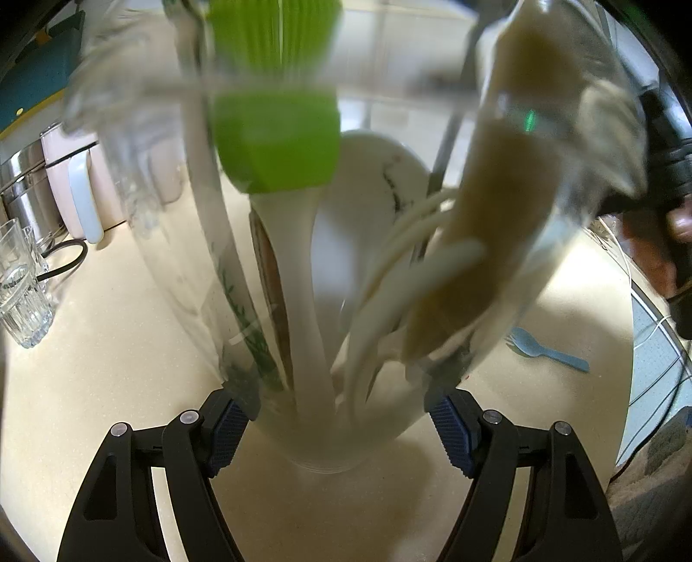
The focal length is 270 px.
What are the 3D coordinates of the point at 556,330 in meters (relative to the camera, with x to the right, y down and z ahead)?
(0.216, 0.039, 0.201)

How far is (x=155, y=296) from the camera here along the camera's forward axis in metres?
0.191

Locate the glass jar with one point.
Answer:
[328,260]

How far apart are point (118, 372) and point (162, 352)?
0.133ft

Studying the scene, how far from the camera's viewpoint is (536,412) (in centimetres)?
13.9

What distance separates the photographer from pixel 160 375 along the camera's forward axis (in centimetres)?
14.2

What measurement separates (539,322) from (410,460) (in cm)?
18.8

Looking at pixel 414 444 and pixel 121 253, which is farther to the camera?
pixel 121 253

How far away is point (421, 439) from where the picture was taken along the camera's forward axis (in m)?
0.130

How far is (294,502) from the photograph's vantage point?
0.101m

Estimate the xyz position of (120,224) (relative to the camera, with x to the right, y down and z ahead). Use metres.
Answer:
(-0.318, -0.098, 0.280)

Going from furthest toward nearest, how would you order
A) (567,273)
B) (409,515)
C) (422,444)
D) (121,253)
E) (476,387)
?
1. (567,273)
2. (121,253)
3. (476,387)
4. (422,444)
5. (409,515)

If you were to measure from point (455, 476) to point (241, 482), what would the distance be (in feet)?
0.376

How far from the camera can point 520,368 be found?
0.552 feet

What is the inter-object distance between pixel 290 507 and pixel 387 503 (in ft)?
0.159

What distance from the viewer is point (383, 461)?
0.399ft

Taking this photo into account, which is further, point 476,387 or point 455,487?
point 476,387

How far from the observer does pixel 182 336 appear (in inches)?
6.61
